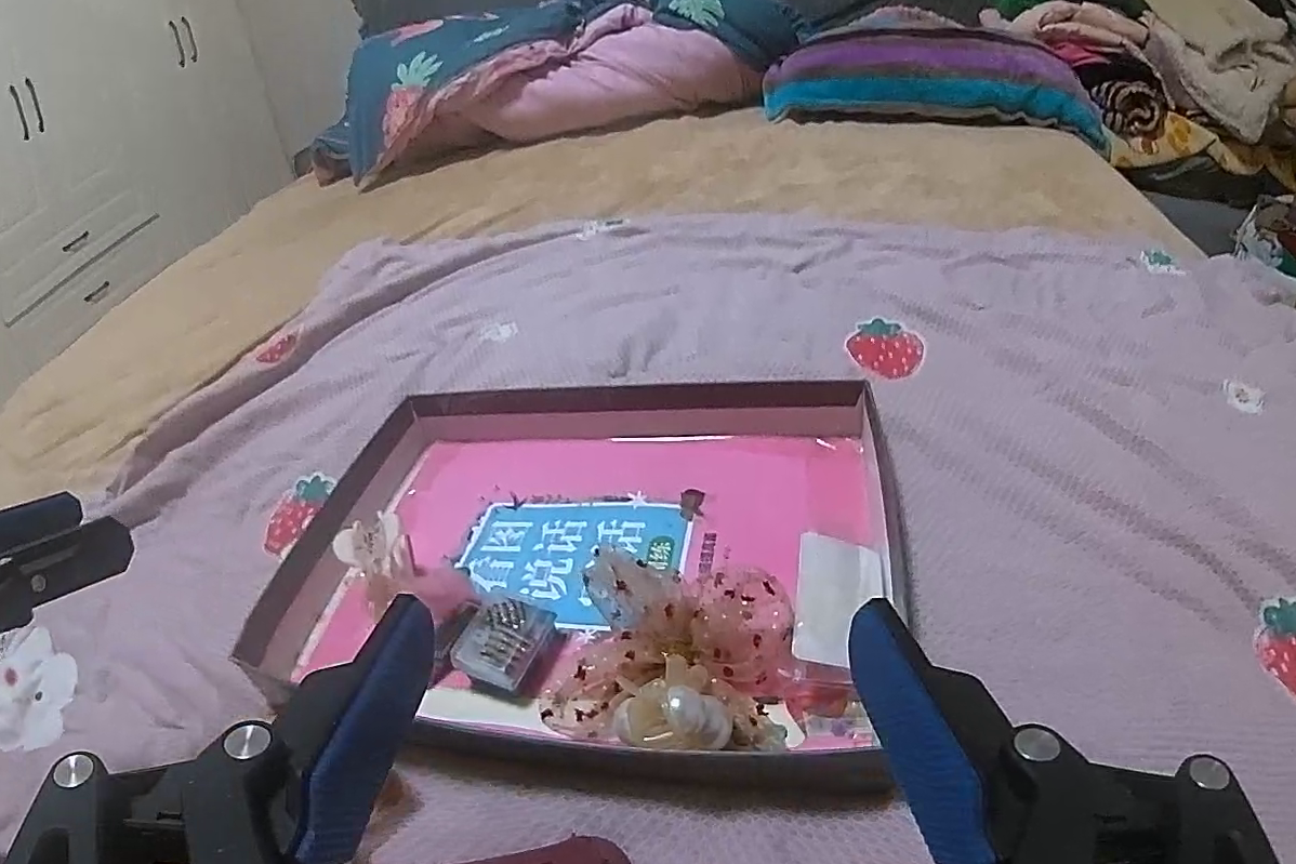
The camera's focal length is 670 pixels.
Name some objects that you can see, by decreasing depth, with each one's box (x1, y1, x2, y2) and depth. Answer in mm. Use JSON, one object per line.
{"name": "striped pillow", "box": [764, 6, 1109, 152], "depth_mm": 956}
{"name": "shallow brown box", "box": [233, 382, 910, 793], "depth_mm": 295}

